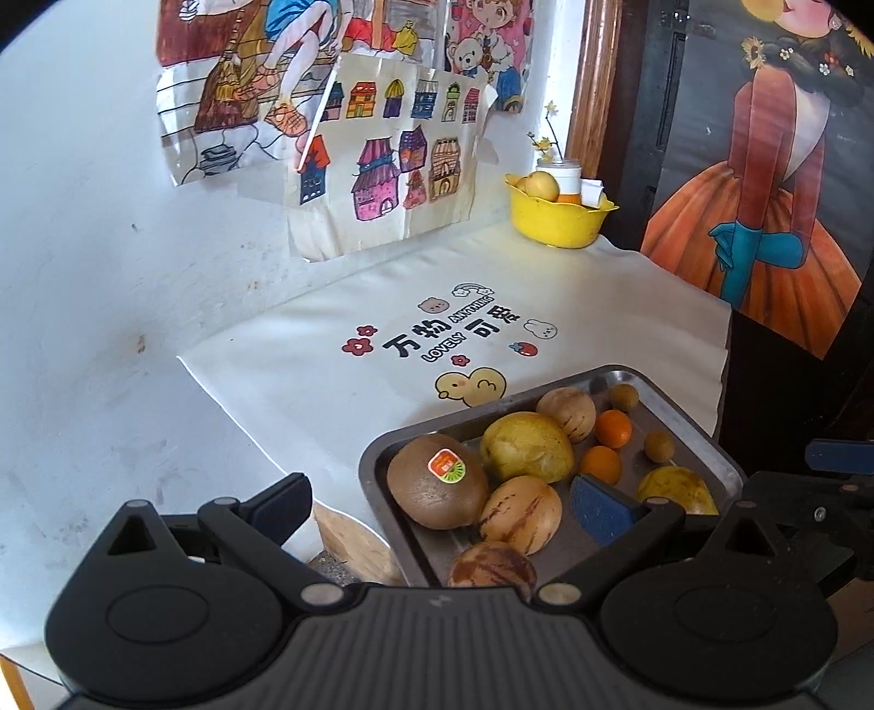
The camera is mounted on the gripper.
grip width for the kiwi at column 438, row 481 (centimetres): 6.3
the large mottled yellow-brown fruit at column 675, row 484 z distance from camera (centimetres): 24.1
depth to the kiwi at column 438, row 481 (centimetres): 23.4
